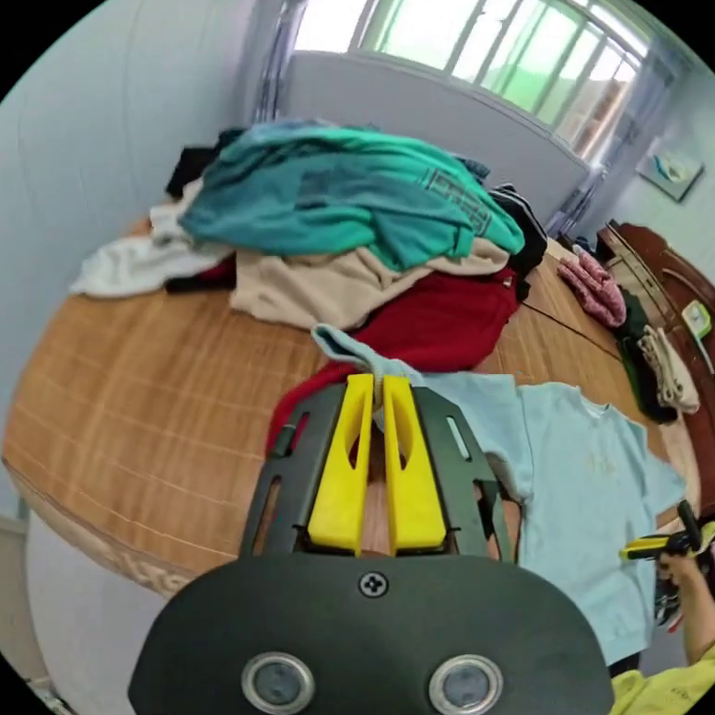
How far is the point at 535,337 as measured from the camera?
0.776 metres

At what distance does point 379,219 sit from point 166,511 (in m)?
0.696

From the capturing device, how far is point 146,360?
45.3 cm

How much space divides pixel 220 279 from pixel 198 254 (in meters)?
0.116

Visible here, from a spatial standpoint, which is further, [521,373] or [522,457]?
[521,373]

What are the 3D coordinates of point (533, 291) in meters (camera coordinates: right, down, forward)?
(0.754, -0.301, 0.954)

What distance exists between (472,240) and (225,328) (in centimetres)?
61.0

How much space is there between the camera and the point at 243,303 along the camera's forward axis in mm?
565

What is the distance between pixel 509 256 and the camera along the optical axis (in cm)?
65.3

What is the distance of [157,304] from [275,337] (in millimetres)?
333

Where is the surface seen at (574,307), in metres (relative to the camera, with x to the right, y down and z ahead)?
(1.078, -0.280, 1.020)

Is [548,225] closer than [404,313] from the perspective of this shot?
No

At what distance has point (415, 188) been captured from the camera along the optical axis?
54.6cm

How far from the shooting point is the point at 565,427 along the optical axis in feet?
1.882

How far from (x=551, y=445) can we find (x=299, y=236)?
78.7 cm

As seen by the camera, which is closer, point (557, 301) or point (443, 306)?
point (443, 306)

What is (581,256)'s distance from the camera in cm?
106.0

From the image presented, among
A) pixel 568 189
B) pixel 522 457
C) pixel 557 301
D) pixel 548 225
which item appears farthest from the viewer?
pixel 548 225

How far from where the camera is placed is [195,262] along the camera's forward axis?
0.592 metres

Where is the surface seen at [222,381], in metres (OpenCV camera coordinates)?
(-0.265, 0.043, 0.472)

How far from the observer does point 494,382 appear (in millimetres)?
606

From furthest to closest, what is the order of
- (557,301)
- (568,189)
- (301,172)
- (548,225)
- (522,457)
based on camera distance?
(548,225) → (568,189) → (557,301) → (301,172) → (522,457)

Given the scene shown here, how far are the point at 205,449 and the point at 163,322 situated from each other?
0.329 metres
